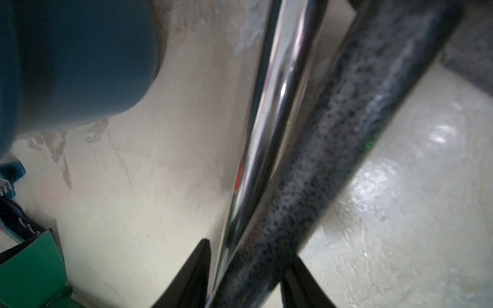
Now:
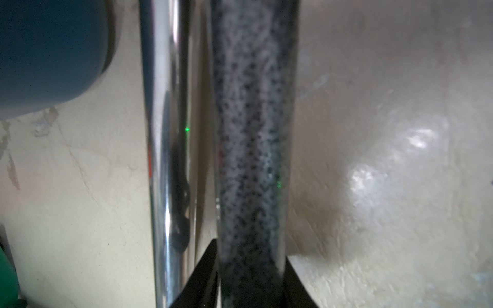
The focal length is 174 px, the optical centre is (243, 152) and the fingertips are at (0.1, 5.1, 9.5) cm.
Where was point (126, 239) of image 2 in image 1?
[164, 231]
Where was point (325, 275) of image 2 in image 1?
[350, 261]
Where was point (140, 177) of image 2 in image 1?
[179, 175]
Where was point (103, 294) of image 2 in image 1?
[142, 281]
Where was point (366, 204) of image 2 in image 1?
[388, 194]
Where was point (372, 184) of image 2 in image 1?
[393, 176]
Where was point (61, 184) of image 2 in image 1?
[108, 183]
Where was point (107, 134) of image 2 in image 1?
[151, 138]
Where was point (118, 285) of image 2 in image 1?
[156, 273]
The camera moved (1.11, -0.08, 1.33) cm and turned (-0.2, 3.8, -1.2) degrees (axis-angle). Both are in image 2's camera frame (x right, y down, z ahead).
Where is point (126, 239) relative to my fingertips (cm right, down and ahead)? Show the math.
In image 1: (164, 231)
Lens distortion: small
With the camera's turn undone = (164, 231) rotated by (0.2, -3.8, 1.2) degrees = (148, 231)
Shift in x = 148 − 126 = 22 px
Pixels from centre = 148 − 243 = -95 px
Depth = (focal length × move right − pixels from centre × move ahead) ÷ shift = (174 × 1.11 − (-95) × 1.33) ÷ 22 = (193.14 − (-126.35)) ÷ 22 = 319.49 ÷ 22 = 14.5 cm
Right of the camera ≈ -9.8 cm
Down from the camera ≈ 6.8 cm
From the fingertips = (right, down, depth) − fingertips = (-9.8, 6.8, 14.5) − (0.1, 5.1, 9.5) = (-9.9, 1.7, 5.0) cm
Between the fingers? no
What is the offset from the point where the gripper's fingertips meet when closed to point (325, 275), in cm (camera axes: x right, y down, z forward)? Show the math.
In image 1: (350, 261)
Lens distortion: small
With the camera's turn undone = (350, 261) rotated by (0.2, -3.8, 1.2) degrees = (332, 258)
Shift in y = 258 − 275 = -17 px
Pixels from centre = 258 − 152 = 106 px
Depth = (focal length × move down − pixels from centre × move ahead) ÷ shift = (174 × (-0.08) − 106 × 1.33) ÷ (-17) = (-13.92 − 140.98) ÷ (-17) = -154.9 ÷ (-17) = 9.1 cm
Right of the camera ≈ 4.3 cm
Down from the camera ≈ 6.1 cm
From the fingertips = (right, down, depth) − fingertips = (4.3, 6.1, 9.1) − (0.1, 5.1, 9.5) = (4.2, 1.0, -0.4) cm
Between the fingers? maybe
